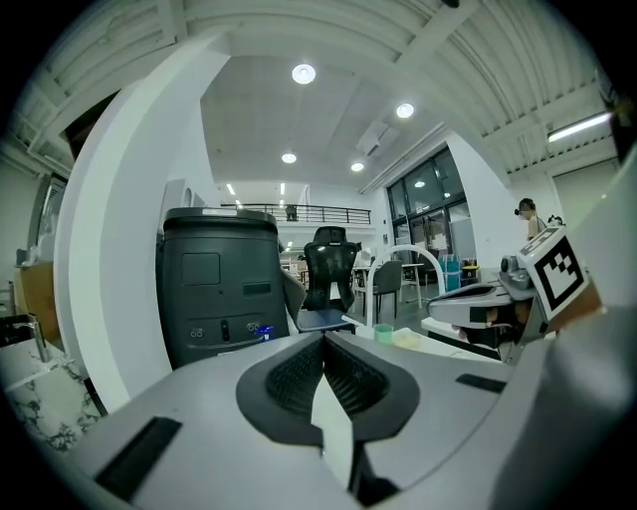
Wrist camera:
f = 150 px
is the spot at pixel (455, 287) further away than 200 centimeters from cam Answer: Yes
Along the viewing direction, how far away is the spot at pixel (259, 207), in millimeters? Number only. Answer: 5894
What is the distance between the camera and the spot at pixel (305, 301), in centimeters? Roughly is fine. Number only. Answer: 145
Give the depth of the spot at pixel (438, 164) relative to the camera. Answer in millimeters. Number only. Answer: 3845
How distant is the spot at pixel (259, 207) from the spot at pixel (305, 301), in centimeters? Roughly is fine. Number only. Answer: 566
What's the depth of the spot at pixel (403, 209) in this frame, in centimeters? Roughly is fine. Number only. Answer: 545
